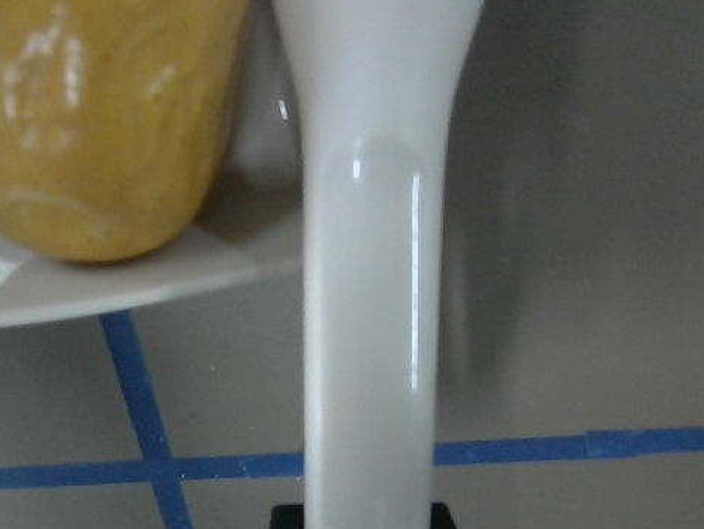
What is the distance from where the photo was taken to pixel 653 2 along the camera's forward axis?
0.531 feet

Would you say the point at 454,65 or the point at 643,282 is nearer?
the point at 454,65

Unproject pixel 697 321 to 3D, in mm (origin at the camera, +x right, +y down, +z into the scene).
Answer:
(95, 16, 198)

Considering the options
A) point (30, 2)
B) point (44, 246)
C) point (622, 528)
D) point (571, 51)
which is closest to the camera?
point (30, 2)

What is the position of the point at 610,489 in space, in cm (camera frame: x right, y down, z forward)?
(8.3, 7.3, 22.7)

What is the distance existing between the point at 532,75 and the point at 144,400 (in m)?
0.145

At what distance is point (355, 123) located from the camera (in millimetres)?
112

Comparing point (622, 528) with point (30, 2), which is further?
point (622, 528)

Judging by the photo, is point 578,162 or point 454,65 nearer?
point 454,65

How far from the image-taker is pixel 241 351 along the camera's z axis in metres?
0.205

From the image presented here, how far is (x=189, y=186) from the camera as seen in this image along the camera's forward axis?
126 millimetres

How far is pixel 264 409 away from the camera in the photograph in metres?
0.214

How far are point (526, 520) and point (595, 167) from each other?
12.3 centimetres

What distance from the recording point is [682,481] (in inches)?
8.86

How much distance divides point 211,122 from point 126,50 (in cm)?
1.9

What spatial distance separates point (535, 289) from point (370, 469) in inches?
3.59

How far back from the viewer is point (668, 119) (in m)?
0.174

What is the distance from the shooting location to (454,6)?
113 millimetres

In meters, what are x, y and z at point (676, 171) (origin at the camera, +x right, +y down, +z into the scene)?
(0.080, -0.023, 0.179)

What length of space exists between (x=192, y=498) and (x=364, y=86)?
0.171 m

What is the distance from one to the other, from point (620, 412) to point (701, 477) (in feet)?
0.128

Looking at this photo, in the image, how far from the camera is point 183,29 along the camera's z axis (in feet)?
0.374

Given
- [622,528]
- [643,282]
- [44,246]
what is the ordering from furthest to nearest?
[622,528] > [643,282] > [44,246]
